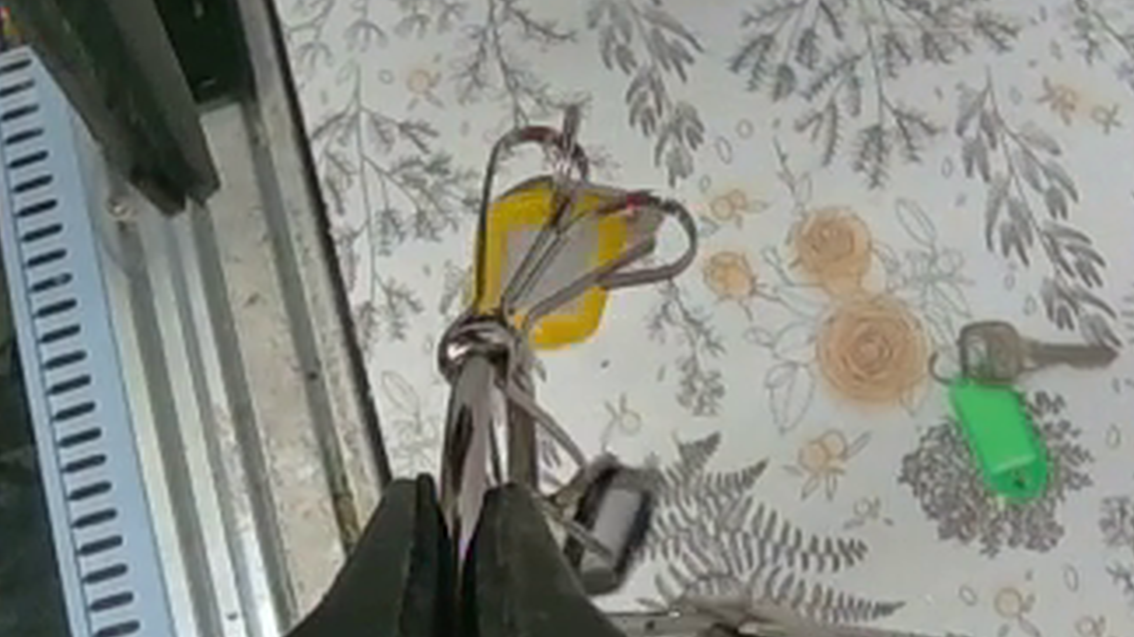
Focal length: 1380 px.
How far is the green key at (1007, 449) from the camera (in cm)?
47.1
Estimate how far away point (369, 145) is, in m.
0.543
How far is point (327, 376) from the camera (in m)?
0.526
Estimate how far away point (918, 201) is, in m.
0.501
